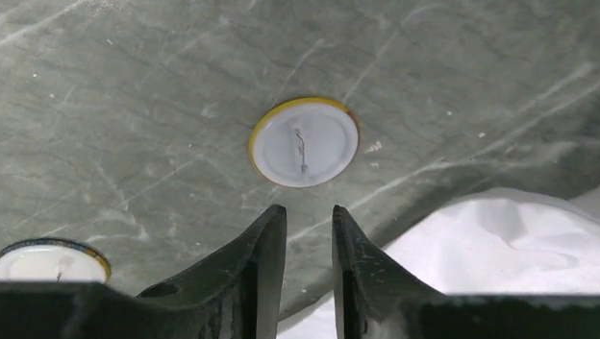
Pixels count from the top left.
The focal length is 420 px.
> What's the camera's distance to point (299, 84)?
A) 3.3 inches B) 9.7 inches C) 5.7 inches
C)
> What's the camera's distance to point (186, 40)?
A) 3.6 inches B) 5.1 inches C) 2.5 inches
B)
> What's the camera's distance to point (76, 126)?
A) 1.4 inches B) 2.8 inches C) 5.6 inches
C)
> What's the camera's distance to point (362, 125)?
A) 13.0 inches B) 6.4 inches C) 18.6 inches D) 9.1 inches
B)
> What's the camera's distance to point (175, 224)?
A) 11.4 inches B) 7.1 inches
B)
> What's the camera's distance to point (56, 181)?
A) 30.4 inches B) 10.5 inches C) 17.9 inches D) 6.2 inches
D)
